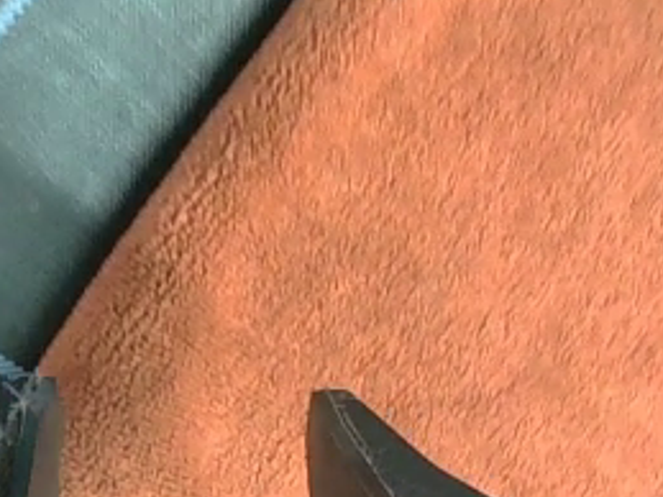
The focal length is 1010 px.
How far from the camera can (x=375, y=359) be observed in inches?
8.16

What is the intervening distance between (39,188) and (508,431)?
0.397 ft

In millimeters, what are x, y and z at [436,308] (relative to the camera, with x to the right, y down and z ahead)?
(21, 13, 211)

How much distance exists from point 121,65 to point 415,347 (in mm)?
87

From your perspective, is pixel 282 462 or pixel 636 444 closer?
pixel 282 462

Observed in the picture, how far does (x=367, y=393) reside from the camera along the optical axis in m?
0.209

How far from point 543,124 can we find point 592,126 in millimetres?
13

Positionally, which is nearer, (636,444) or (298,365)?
(298,365)

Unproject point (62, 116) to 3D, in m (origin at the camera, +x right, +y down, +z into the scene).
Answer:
(-0.044, -0.022, 0.161)

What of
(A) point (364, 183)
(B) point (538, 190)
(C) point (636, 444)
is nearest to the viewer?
(A) point (364, 183)

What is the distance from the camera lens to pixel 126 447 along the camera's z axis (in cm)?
18.1

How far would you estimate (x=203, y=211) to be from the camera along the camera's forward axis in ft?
0.557

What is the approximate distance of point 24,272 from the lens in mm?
166

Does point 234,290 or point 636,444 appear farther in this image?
point 636,444

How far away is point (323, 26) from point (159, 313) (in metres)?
0.056

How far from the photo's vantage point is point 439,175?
201mm

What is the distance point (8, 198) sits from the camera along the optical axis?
16.1cm

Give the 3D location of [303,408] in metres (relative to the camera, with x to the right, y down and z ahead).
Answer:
(-0.006, 0.032, 0.202)

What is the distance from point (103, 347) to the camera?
0.170 m

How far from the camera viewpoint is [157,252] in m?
0.168

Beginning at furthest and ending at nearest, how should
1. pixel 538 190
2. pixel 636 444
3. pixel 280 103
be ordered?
pixel 636 444, pixel 538 190, pixel 280 103

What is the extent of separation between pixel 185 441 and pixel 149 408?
0.013m

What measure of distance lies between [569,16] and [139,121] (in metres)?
0.090
